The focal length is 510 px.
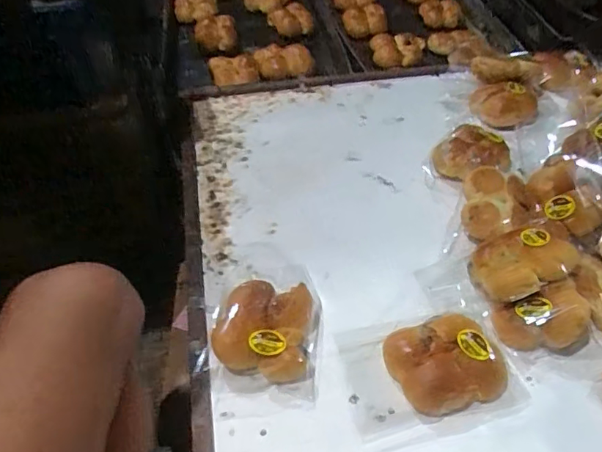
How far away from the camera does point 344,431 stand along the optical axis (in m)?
0.537

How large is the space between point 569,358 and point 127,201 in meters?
0.681

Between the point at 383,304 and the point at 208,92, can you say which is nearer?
the point at 383,304

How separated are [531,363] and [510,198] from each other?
0.236 metres

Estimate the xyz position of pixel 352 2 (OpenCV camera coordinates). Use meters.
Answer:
(0.145, -0.619, 1.446)

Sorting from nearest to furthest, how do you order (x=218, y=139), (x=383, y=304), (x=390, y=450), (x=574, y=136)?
1. (x=390, y=450)
2. (x=383, y=304)
3. (x=574, y=136)
4. (x=218, y=139)

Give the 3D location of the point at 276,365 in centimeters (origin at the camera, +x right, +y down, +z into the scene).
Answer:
(-2.7, 15.4, 56.4)

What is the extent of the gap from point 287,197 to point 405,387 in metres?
0.356

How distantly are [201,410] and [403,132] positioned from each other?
577 millimetres

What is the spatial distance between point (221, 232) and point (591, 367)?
510mm

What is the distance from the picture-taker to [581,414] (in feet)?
1.740

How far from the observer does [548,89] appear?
963 millimetres

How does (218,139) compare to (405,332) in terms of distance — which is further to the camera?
(218,139)

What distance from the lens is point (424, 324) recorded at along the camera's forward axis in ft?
1.898

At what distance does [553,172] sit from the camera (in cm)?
69.3

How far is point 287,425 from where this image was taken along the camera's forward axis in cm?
54.6

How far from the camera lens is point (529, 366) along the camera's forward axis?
57.1 centimetres

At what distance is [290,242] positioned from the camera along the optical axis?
2.391 feet

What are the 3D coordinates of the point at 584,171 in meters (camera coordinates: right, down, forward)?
(0.377, -0.073, 0.656)

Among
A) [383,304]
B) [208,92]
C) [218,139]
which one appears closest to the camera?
[383,304]

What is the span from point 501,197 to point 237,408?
0.444m

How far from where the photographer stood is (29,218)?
845 mm
